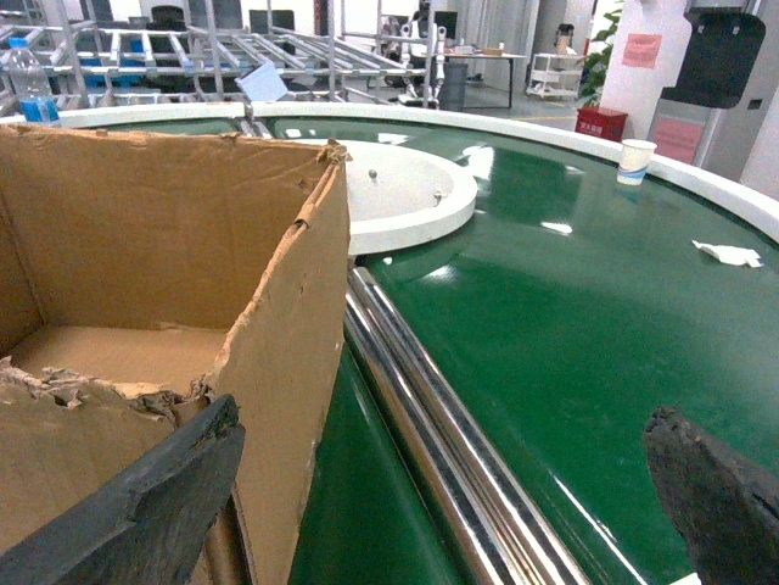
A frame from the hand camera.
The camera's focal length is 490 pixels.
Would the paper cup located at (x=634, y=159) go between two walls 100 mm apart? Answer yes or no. Yes.
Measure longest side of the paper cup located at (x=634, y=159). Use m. It comes to about 0.099 m.
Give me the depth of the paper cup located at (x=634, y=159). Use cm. 105.8 cm or so.
